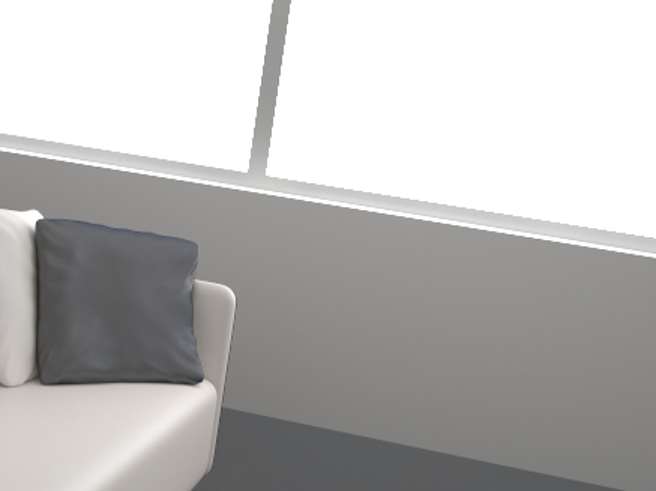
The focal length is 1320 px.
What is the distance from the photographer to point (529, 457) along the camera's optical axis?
5083 mm

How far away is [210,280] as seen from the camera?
5.27 metres

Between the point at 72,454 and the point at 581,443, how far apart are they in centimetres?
256

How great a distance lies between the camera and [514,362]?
16.6 ft

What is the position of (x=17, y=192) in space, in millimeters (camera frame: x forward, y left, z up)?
(5395, 1287, 217)

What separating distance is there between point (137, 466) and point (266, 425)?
1965 mm

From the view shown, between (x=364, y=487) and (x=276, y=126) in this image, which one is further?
(x=276, y=126)

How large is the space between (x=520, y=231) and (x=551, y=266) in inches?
9.7

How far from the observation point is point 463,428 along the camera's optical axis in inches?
202

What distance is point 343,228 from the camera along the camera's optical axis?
5.15 metres

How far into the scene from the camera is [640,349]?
16.3 feet

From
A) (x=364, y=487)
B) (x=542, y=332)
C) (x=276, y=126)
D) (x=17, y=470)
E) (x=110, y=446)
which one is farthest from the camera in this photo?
(x=276, y=126)

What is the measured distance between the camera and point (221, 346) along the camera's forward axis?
403 cm

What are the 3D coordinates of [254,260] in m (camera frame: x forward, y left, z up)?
(5.23, 0.29, -0.06)

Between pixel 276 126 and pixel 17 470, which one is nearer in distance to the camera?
pixel 17 470

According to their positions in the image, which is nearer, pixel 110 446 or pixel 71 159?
pixel 110 446

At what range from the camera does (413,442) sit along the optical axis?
5162 millimetres

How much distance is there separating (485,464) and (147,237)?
1.79 m

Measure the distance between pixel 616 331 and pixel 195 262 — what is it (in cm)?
177

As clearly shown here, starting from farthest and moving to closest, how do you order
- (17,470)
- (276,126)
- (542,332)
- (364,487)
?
(276,126)
(542,332)
(364,487)
(17,470)

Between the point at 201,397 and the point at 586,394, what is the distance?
1778 mm

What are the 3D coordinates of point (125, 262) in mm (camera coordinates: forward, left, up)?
(3882, 600, -49)

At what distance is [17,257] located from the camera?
12.1 feet
